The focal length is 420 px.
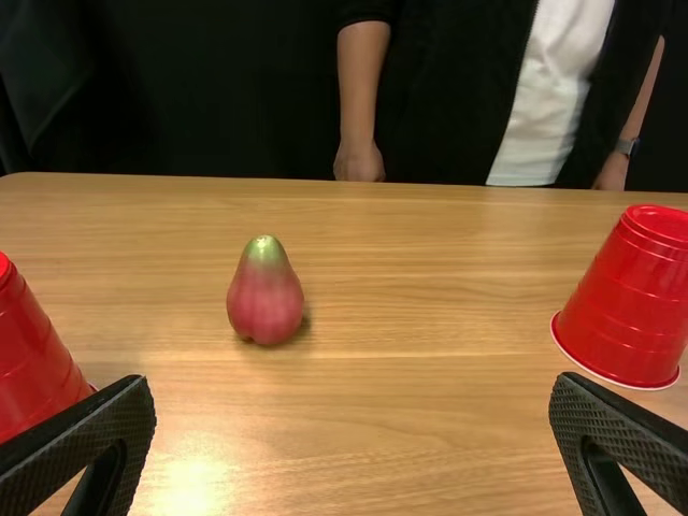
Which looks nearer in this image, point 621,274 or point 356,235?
point 621,274

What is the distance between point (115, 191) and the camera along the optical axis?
530mm

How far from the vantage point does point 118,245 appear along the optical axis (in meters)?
0.425

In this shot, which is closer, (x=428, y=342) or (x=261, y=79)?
(x=428, y=342)

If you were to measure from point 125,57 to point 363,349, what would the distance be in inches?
22.76

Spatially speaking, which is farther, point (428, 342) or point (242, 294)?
point (428, 342)

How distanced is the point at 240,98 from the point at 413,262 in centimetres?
42.0

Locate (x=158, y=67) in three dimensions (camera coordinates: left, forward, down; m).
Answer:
(0.285, 0.627, -0.285)

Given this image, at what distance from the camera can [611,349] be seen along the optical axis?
0.306m

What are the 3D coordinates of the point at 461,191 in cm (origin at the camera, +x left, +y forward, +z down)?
(-16.5, 61.0, -9.3)

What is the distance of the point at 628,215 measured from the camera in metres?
0.298

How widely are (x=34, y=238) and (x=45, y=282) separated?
91mm

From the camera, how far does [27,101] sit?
573mm

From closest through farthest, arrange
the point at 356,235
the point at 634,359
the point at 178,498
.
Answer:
the point at 178,498 → the point at 634,359 → the point at 356,235

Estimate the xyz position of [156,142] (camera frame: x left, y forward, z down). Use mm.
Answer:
(311, 680, -185)

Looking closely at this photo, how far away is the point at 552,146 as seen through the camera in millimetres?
663

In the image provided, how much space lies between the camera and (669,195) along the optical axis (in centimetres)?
65.2

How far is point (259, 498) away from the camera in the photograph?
22.2 centimetres

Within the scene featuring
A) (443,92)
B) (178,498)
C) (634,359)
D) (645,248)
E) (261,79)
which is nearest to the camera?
(178,498)

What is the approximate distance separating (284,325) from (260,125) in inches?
18.74

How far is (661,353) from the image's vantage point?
0.297m

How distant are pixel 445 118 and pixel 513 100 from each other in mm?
101

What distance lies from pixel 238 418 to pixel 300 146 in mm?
531
